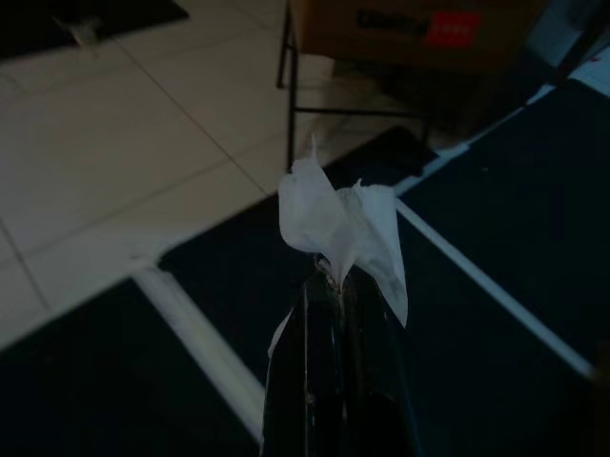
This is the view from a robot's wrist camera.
I'm trying to tell which is farther from the camera, the spot at 236,233 or the crumpled white tissue located at 337,229.
That's the spot at 236,233.

Find the depth of the spot at 203,155. A rough figure will do.
The depth is 106 cm.

Seen from the camera, which is farther off, the spot at 166,215 or the spot at 215,143?
The spot at 215,143.

